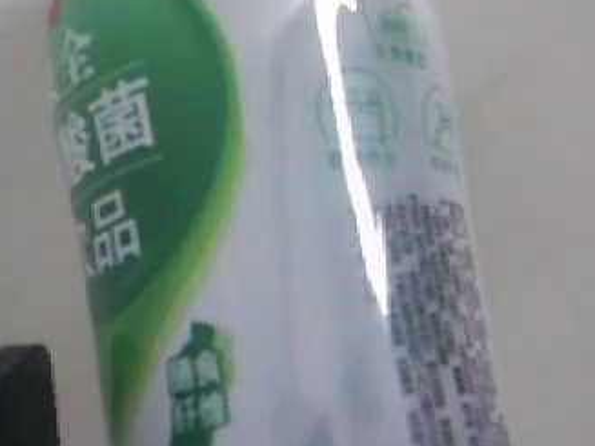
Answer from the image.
### Which of the green-white label bottle @ [272, 237] and the surface at [514, 26] is at the front, depth-wise? Answer in a sentence.
That would be the green-white label bottle @ [272, 237].

### Compute the depth of the surface at [175, 110] in camera coordinates. Tell me briefly.
Looks like 0.114 meters.

### In the actual world, the surface at [312, 90] is how far from the green-white label bottle @ [272, 237]? Tell me briefly.
Roughly 0.020 meters.

### Where along the depth axis is the surface at [117, 243], counting from the camera? Tell me briefly.
Maybe 0.114 meters.

### Estimate the distance that separates the surface at [514, 26] and the surface at [175, 110]. Tell me briefly.
Straight line: 0.091 meters.

### Which lies at the greater depth: the surface at [8, 277] or the surface at [312, 90]? Tell me briefly.
The surface at [8, 277].

